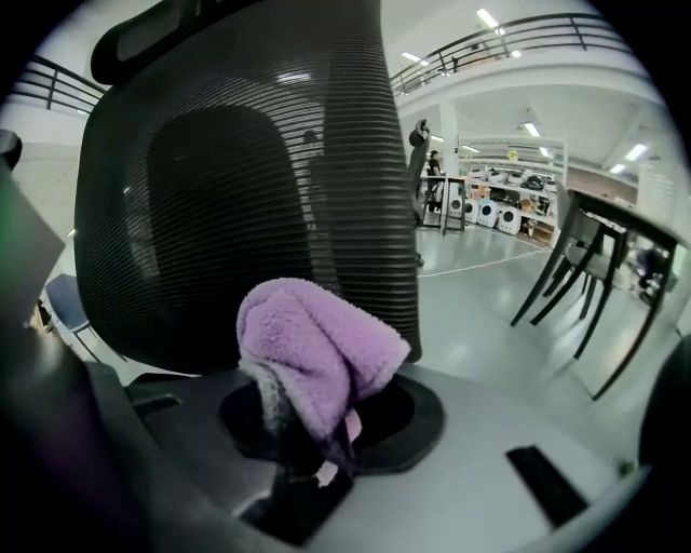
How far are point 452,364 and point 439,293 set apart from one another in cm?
49.7

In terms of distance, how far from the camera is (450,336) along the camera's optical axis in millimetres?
648

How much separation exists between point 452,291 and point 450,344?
1.427ft

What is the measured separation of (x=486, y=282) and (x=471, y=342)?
63.9 cm

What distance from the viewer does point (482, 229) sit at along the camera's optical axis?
2.02 metres

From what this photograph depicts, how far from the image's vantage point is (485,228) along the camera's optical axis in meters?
2.06

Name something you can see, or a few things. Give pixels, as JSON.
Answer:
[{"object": "cloth", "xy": [314, 347]}]

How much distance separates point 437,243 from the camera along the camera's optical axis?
5.306 ft

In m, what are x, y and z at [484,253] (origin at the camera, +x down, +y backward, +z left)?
(-0.231, -1.329, -1.491)

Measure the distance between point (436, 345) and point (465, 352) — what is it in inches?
5.32

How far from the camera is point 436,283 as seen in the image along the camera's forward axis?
1.01 m

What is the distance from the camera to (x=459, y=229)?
196.3 centimetres

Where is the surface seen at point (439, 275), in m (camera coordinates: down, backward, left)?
(0.001, -1.080, -0.745)

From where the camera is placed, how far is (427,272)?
1134mm

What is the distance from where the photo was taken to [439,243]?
1.63 meters
